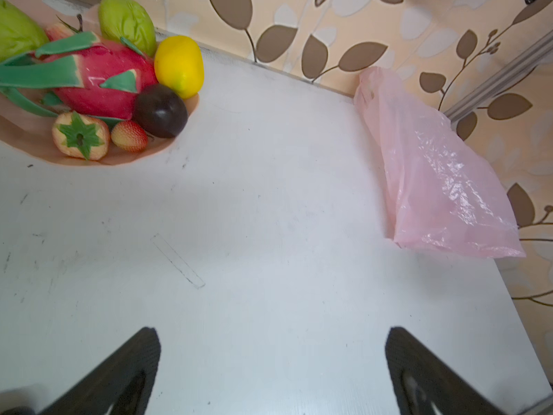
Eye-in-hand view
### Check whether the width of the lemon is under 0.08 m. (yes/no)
Yes

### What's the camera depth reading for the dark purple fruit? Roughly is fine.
Roughly 0.28 m

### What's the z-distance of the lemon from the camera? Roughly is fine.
Roughly 0.29 m

